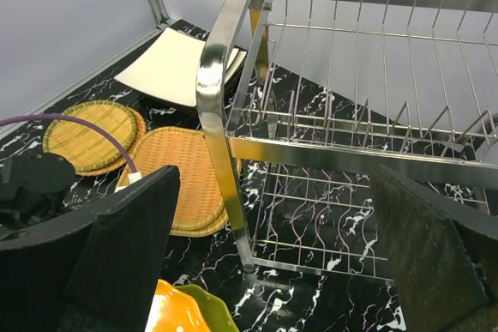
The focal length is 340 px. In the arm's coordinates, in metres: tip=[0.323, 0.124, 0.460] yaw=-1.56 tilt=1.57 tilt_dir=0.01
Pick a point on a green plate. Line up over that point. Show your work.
Green plate: pixel (214, 310)
Spot straight below the gripper: below the image
Error right in the image ≈ -0.095 m
Error up in the image ≈ 0.034 m
Image right, in the arm's axes = (cos(yaw), sin(yaw)) = (cos(-1.56), sin(-1.56)) = (0.011, -1.000)
Image up, in the arm's axes = (-sin(yaw), cos(yaw)) = (1.000, 0.011)
Move = error right × image right + error up × image up = -0.095 × (0.011, -1.000) + 0.034 × (1.000, 0.011) = (0.033, 0.095) m
Goal = tip + move = (0.323, 0.124) + (0.033, 0.095) = (0.356, 0.219) m
Distance to move = √(0.033² + 0.095²) = 0.101 m
Lined up to begin with (within 0.02 m)? 0.101 ≥ 0.02, so no
